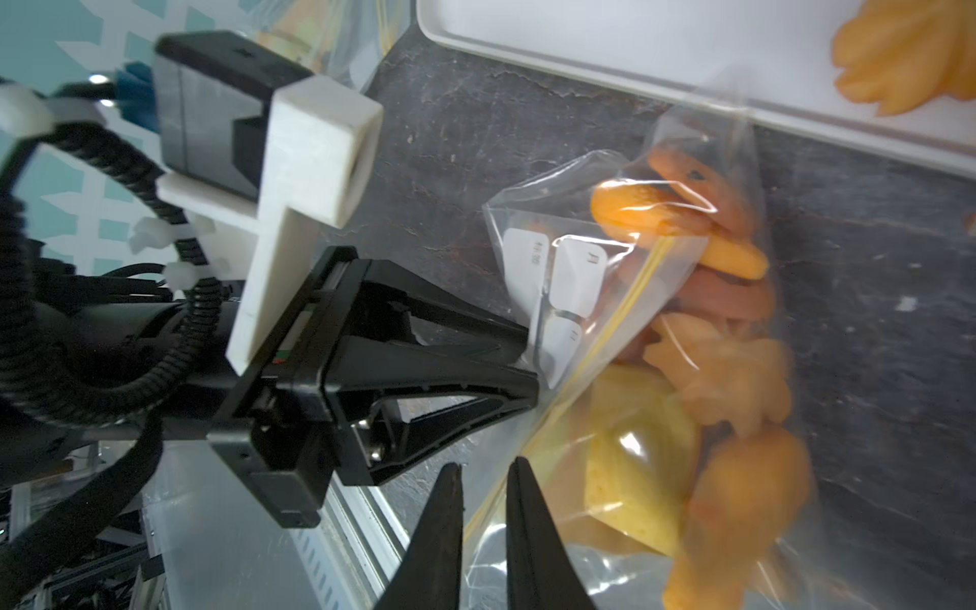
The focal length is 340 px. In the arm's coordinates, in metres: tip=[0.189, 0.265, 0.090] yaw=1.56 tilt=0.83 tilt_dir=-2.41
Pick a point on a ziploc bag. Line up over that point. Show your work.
Ziploc bag: at (662, 446)
Going straight down, the gripper lands at: (586, 428)
Error right in the picture ~ 0.038 m
Error up in the picture ~ 0.006 m (as if seen from straight overhead; perspective puts the point's pixel below the landing spot)
Picture right, in the arm's axes = (cos(yaw), sin(yaw)) = (cos(1.56), sin(1.56)) = (0.011, 1.000)
Picture up, in the arm's axes = (-sin(yaw), cos(yaw)) = (-1.000, 0.011)
Move = error right * picture right + error up * picture up = 0.038 * (0.011, 1.000) + 0.006 * (-1.000, 0.011) = (-0.006, 0.038) m
Target = tip + move = (0.189, 0.265) + (-0.006, 0.038) = (0.183, 0.303) m
Length of the move = sqrt((-0.006)**2 + 0.038**2) = 0.038 m
Lined up before moving (within 0.02 m)? 0.038 >= 0.02, so no
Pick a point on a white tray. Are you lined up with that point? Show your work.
White tray: at (648, 47)
Going straight down, the gripper lands at: (586, 428)
Error right in the picture ~ 0.036 m
Error up in the picture ~ 0.158 m
Picture right, in the arm's axes = (cos(yaw), sin(yaw)) = (cos(1.56), sin(1.56)) = (0.011, 1.000)
Picture up, in the arm's axes = (-sin(yaw), cos(yaw)) = (-1.000, 0.011)
Move = error right * picture right + error up * picture up = 0.036 * (0.011, 1.000) + 0.158 * (-1.000, 0.011) = (-0.158, 0.038) m
Target = tip + move = (0.189, 0.265) + (-0.158, 0.038) = (0.031, 0.303) m
Length of the move = sqrt((-0.158)**2 + 0.038**2) = 0.163 m
Lined up (within 0.02 m)? 0.163 >= 0.02, so no
